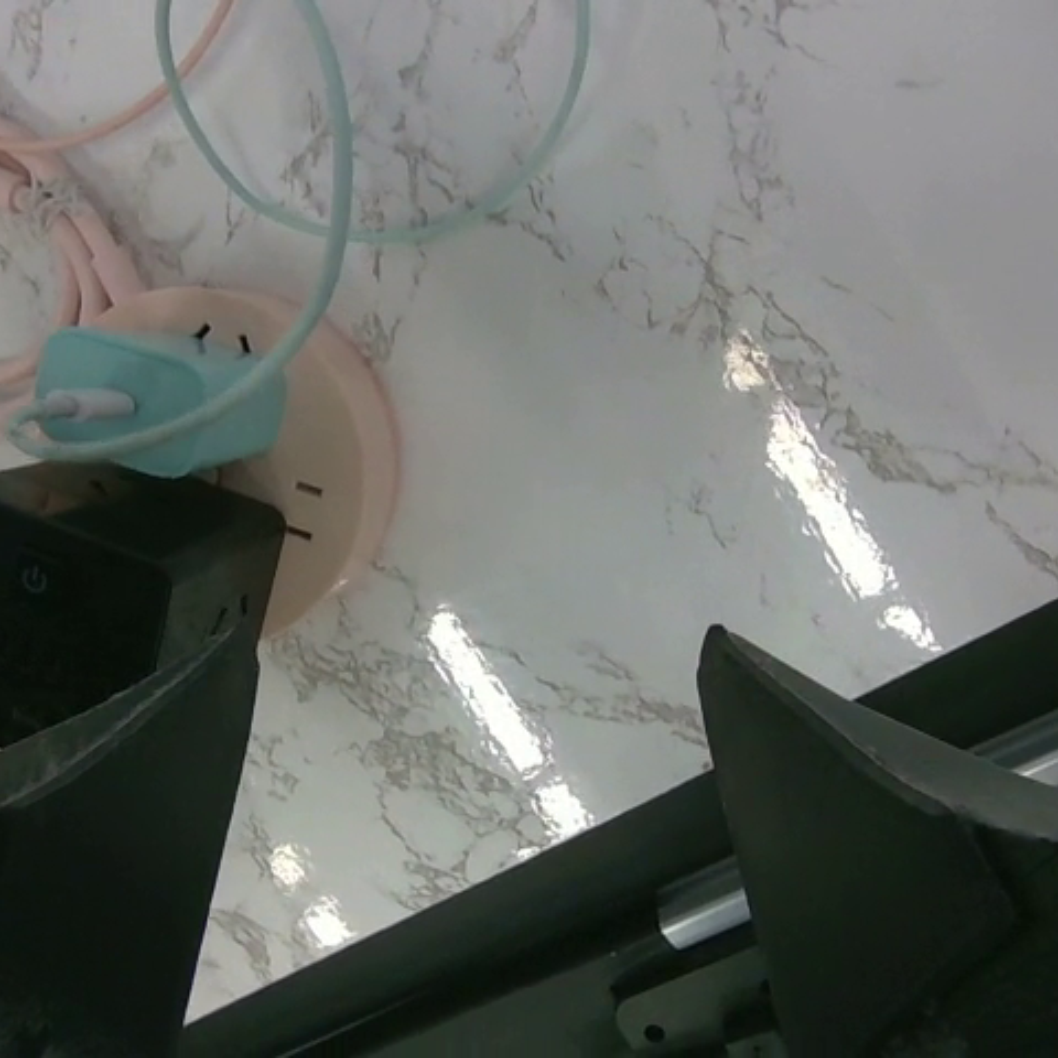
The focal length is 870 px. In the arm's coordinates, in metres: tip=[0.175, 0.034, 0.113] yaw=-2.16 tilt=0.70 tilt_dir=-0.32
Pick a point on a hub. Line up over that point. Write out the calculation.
Hub: at (314, 474)
Where the gripper would land: (557, 532)
Offset right in the picture ≈ -0.064 m
Offset up in the picture ≈ 0.019 m
Picture right, in the arm's axes = (cos(yaw), sin(yaw)) = (cos(-2.16), sin(-2.16)) = (-0.556, -0.831)
Picture up, in the arm's axes = (-sin(yaw), cos(yaw)) = (0.831, -0.556)
Move = offset right * picture right + offset up * picture up = -0.064 * (-0.556, -0.831) + 0.019 * (0.831, -0.556) = (0.051, 0.043) m
New position = tip + move = (0.175, 0.034) + (0.051, 0.043) = (0.226, 0.077) m
Distance to move = sqrt(0.051^2 + 0.043^2) = 0.067 m
Lined up already (within 0.02 m)? 0.067 >= 0.02, so no
